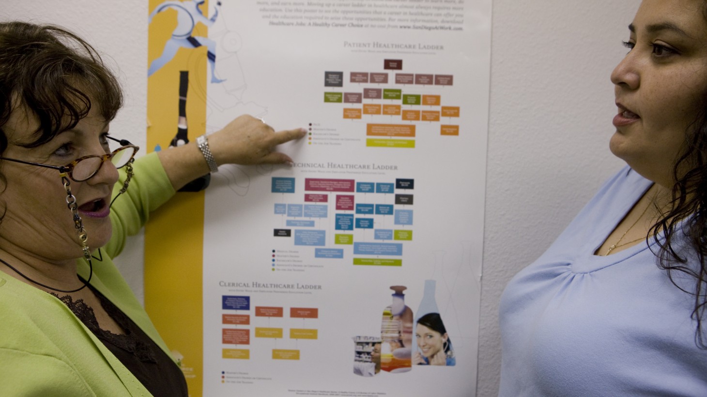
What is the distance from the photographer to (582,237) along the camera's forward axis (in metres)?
0.88

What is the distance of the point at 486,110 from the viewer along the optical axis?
1.03 m

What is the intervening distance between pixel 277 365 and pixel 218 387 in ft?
0.48

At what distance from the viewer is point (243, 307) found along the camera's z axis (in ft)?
3.48

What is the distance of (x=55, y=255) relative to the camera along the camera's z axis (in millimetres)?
717

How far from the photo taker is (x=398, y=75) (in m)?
1.02

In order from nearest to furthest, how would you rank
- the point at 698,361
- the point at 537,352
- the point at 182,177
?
the point at 698,361 → the point at 537,352 → the point at 182,177

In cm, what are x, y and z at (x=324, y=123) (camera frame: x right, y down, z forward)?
(-6, -17, 103)

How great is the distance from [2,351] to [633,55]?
3.22 feet

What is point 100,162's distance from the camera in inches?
28.3

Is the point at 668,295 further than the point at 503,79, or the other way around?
the point at 503,79

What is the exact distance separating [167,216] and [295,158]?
322 mm

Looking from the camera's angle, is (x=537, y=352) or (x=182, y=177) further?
(x=182, y=177)

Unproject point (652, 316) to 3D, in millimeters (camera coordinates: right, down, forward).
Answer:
(429, 170, 661)

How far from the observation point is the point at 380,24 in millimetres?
1014

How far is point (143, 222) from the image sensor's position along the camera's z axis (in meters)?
1.02

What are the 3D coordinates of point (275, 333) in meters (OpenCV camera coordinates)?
(-0.18, 0.31, 1.07)

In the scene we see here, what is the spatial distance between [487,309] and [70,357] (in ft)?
2.73

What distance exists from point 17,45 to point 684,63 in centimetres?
96

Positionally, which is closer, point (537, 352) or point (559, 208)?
point (537, 352)

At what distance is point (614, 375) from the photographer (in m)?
0.68

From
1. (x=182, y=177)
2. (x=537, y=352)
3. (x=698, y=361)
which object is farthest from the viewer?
(x=182, y=177)

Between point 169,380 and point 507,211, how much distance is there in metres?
0.79
